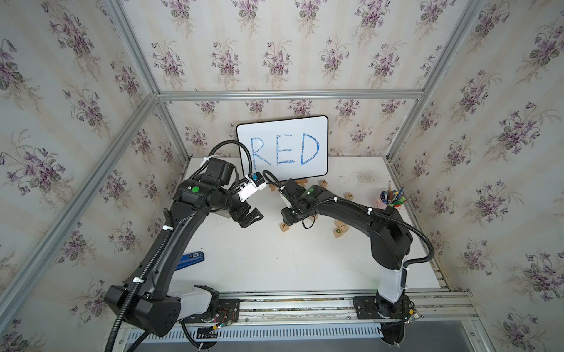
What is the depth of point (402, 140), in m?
1.160
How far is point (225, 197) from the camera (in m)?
0.569
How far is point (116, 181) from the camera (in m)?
0.750
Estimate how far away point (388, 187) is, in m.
0.940
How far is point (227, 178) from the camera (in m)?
0.562
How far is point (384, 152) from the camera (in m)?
1.261
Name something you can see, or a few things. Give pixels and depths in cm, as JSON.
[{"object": "coloured pens in cup", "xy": [392, 198], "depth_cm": 92.8}]
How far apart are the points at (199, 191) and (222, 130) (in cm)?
72.8
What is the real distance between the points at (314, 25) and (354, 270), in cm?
94.7
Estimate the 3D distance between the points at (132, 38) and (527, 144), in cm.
130.5
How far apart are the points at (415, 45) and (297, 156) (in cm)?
64.0
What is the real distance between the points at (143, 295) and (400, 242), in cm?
53.8
